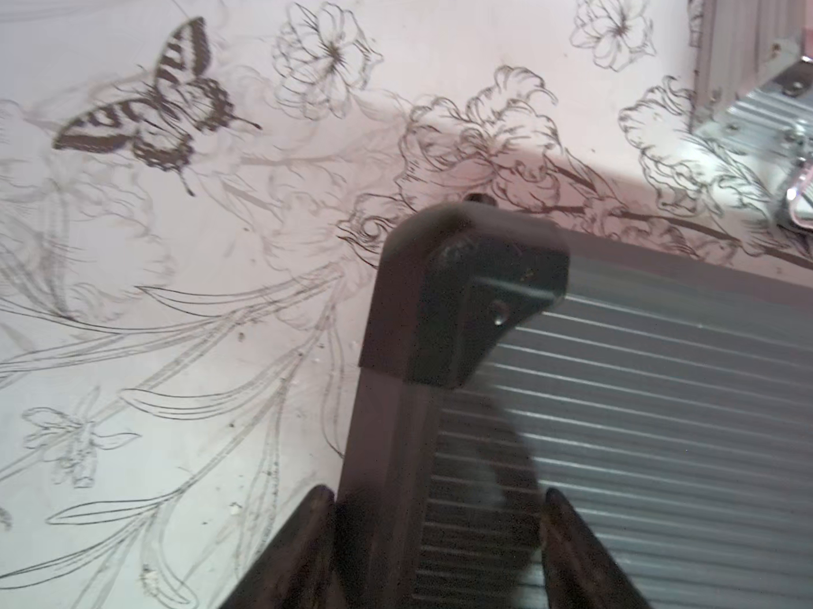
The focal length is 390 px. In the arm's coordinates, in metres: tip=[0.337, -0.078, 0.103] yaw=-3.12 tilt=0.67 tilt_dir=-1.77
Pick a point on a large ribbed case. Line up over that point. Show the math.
Large ribbed case: at (712, 460)
Where the gripper would land: (407, 439)
Offset right in the image ≈ 0.085 m
Offset up in the image ≈ 0.006 m, ignoring height (the point only appears below the landing spot because of the viewpoint)
Image right, in the arm's axes = (cos(yaw), sin(yaw)) = (cos(-3.12), sin(-3.12)) = (-1.000, -0.022)
Image up, in the arm's axes = (-sin(yaw), cos(yaw)) = (0.022, -1.000)
Move = offset right × image right + offset up × image up = 0.085 × (-1.000, -0.022) + 0.006 × (0.022, -1.000) = (-0.085, -0.008) m
Goal = tip + move = (0.337, -0.078) + (-0.085, -0.008) = (0.252, -0.086) m
Length of the move = √((-0.085)² + (-0.008)²) = 0.085 m
Lined up before moving (within 0.02 m)? 0.085 ≥ 0.02, so no
